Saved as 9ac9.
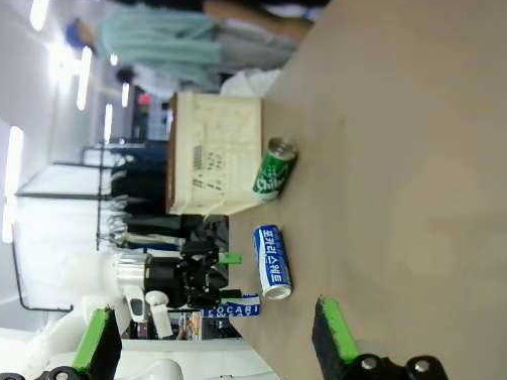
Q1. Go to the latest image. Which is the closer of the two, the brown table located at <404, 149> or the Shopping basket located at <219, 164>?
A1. The brown table

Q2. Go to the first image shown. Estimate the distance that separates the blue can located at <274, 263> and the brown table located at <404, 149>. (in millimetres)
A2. ~348 millimetres

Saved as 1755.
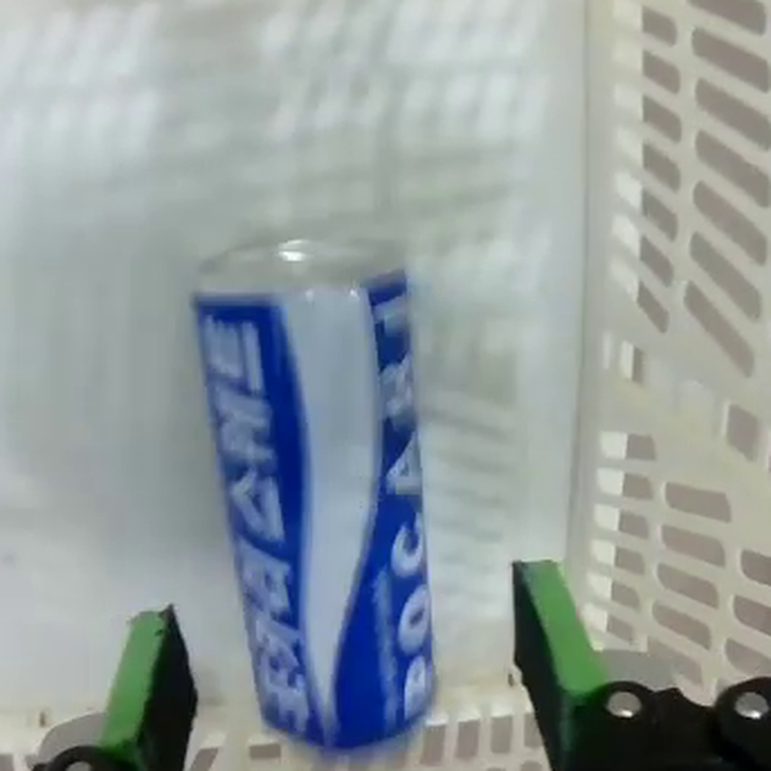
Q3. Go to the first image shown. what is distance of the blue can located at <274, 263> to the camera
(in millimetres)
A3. ~622 millimetres

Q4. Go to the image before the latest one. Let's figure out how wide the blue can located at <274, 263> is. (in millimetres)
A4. ~54 millimetres

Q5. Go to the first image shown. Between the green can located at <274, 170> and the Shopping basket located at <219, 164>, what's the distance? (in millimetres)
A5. ~201 millimetres

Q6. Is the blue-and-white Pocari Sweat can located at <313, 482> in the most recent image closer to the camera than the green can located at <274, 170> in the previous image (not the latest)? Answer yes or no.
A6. Yes

